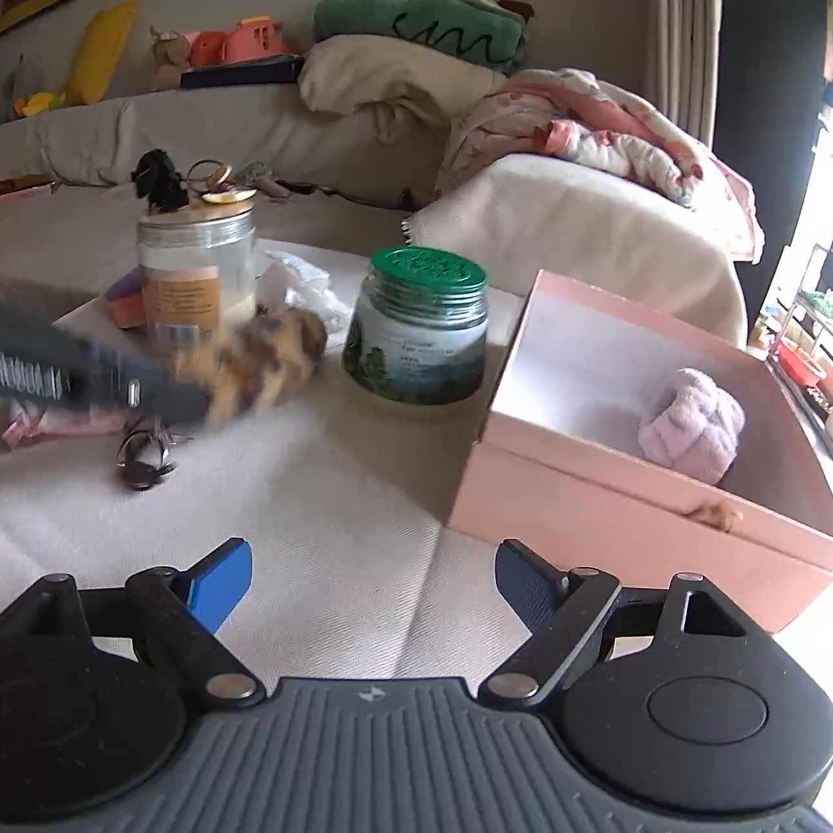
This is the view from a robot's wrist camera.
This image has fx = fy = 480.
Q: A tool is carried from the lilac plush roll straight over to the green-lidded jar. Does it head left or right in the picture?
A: left
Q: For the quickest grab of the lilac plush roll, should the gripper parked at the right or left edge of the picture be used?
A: right
